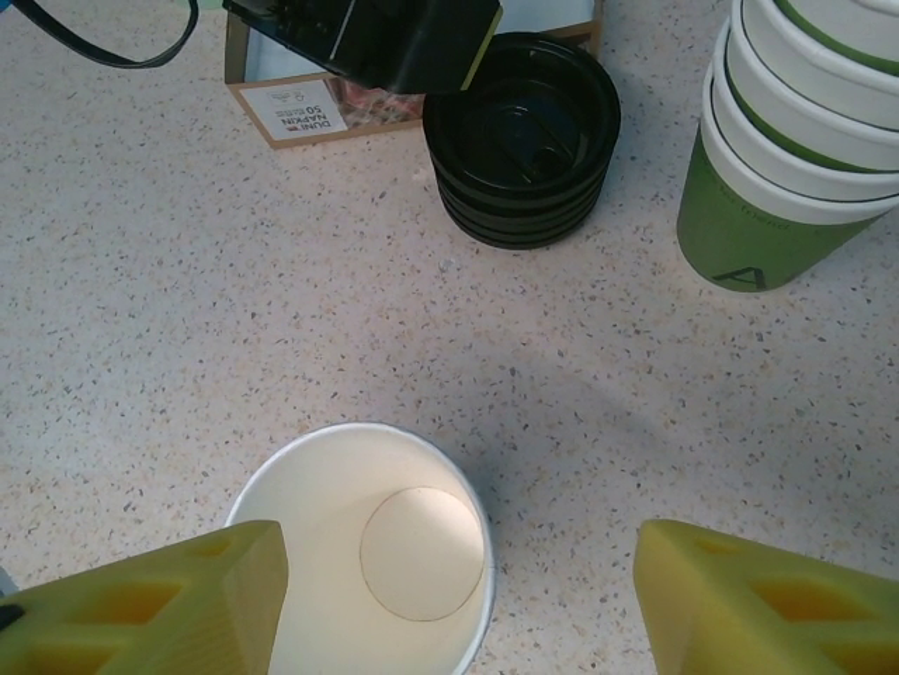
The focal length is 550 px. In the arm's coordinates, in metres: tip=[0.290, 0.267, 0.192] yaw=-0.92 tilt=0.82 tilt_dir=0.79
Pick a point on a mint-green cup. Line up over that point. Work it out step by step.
Mint-green cup: at (750, 235)
Where the gripper would land: (495, 546)
Gap right in the picture ~ 0.100 m
Gap up in the picture ~ 0.112 m
Picture right, in the arm's axes = (cos(yaw), sin(yaw)) = (cos(-0.92), sin(-0.92)) = (0.606, -0.796)
Picture up, in the arm's axes = (-sin(yaw), cos(yaw)) = (0.796, 0.606)
Move = gap right * picture right + gap up * picture up = 0.100 * (0.606, -0.796) + 0.112 * (0.796, 0.606) = (0.150, -0.012) m
Goal = tip + move = (0.290, 0.267) + (0.150, -0.012) = (0.440, 0.255) m
Distance to move = sqrt(0.150**2 + (-0.012)**2) = 0.150 m
Lined up before moving (within 0.02 m)? 0.150 >= 0.02, so no
